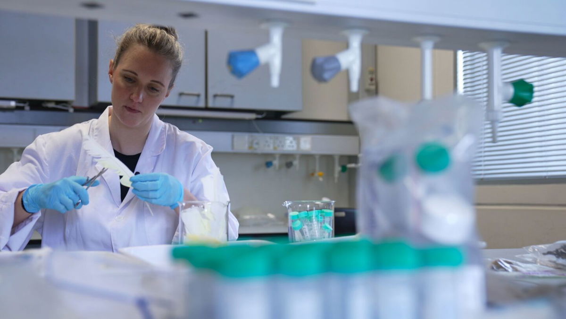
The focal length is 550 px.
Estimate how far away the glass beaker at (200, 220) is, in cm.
121.9
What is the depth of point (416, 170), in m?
0.669
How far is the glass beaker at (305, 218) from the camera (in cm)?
149.2
